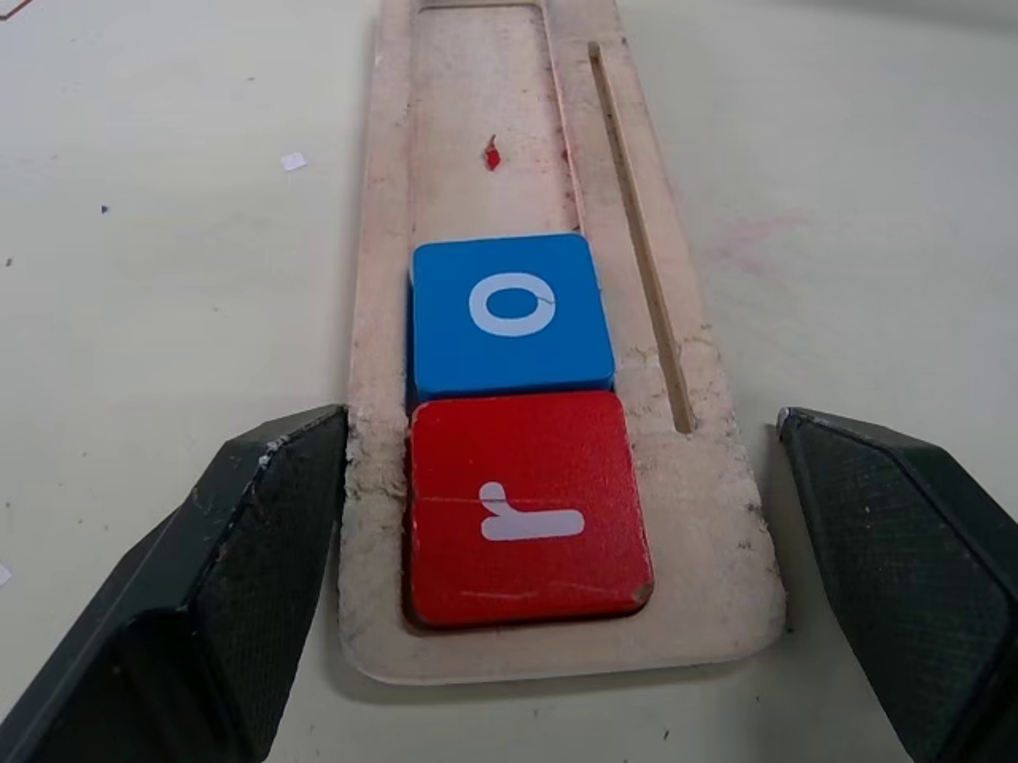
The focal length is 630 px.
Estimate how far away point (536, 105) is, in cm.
13.5
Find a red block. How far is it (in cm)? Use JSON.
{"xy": [525, 509], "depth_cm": 8.2}
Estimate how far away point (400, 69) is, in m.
0.140
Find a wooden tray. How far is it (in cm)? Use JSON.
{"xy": [535, 75], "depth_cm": 14.0}
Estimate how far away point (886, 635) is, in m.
0.073
